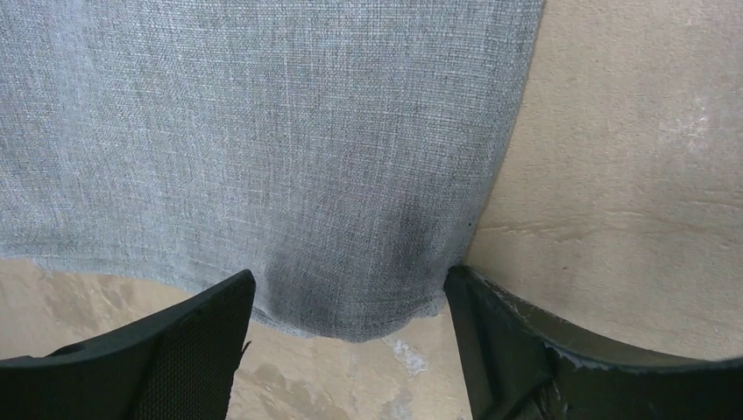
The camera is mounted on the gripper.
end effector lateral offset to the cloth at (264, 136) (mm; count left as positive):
37
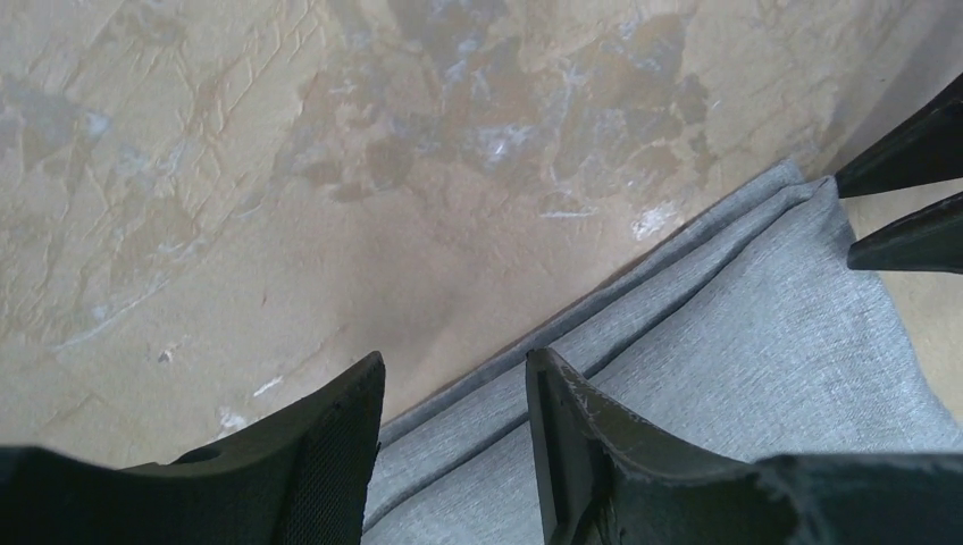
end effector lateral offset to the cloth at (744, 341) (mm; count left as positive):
-116
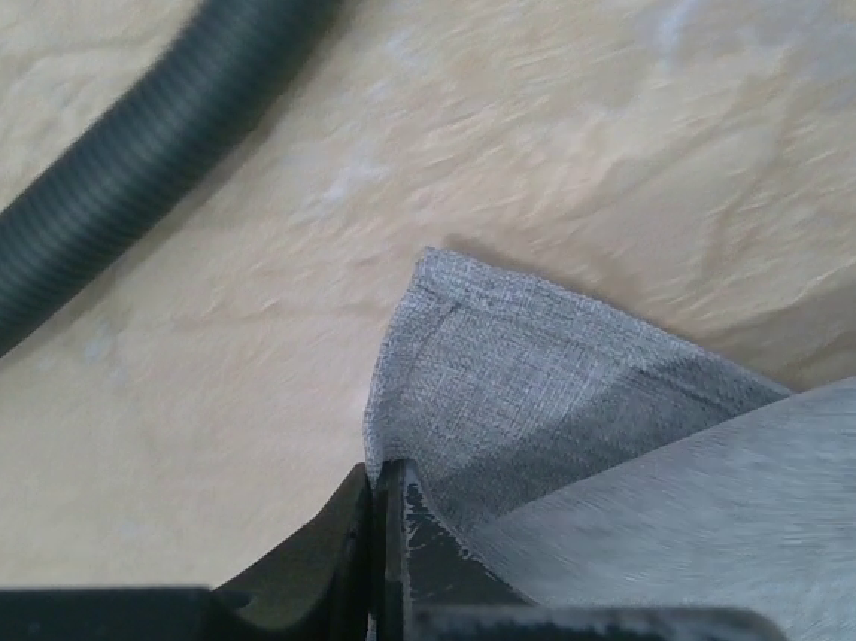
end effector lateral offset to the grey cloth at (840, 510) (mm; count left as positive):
-96
